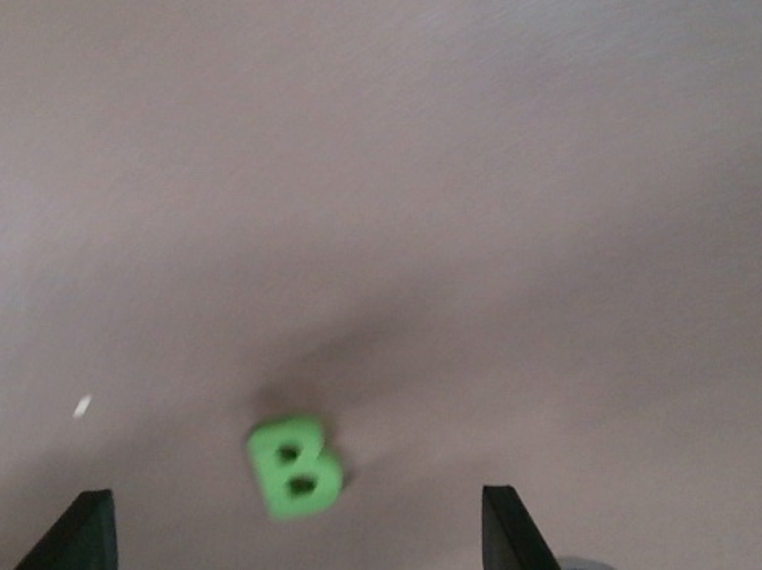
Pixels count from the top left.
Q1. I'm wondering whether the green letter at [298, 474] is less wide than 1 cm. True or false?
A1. False.

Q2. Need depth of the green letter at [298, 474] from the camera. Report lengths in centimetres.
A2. About 19.7 cm.

